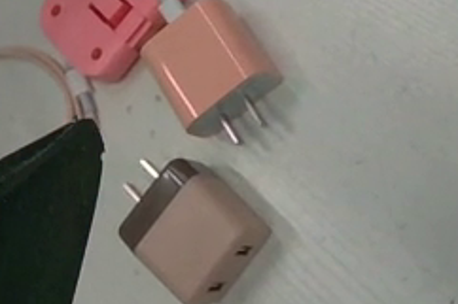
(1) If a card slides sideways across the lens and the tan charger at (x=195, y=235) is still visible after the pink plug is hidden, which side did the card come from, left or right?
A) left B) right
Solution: A
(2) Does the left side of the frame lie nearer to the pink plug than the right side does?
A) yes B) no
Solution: A
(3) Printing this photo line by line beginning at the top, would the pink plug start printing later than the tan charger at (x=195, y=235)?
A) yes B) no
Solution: B
